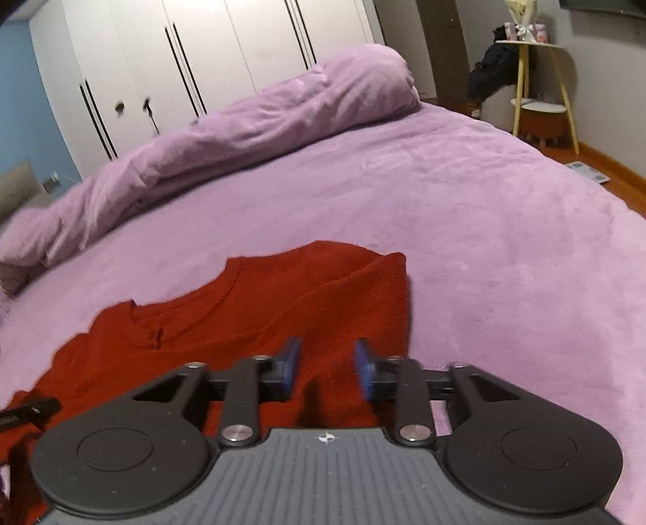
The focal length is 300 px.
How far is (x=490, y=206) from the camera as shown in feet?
0.916

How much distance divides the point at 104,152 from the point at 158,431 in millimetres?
2571

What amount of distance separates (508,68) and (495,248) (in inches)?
77.88

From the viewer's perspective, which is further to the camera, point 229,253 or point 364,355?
point 229,253

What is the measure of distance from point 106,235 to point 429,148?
856 millimetres

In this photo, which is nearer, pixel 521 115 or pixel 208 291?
pixel 208 291

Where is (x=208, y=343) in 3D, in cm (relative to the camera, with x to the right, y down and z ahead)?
(-8.2, 4.9, 19.5)

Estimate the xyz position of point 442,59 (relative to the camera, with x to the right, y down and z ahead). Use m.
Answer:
(1.254, -2.312, 2.480)

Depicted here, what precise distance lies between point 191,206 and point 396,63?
59.5 centimetres

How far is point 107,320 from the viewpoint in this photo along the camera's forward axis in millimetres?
315

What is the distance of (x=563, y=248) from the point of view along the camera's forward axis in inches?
8.07

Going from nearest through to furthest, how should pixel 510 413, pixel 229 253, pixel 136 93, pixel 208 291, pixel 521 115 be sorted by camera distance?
pixel 510 413
pixel 208 291
pixel 229 253
pixel 521 115
pixel 136 93

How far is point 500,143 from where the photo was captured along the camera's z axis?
1.310ft

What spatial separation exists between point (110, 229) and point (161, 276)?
0.549m

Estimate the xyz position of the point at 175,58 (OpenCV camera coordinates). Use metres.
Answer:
(-1.012, -1.434, 1.443)

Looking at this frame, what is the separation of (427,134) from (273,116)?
37.5cm

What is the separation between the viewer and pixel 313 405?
0.142 metres

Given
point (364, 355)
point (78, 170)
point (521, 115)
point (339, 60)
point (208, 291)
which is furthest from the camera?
point (78, 170)

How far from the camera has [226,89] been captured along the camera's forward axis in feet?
5.429

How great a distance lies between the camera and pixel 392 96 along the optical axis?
622 millimetres

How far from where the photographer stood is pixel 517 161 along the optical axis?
34.1cm

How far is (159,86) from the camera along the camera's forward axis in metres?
1.540
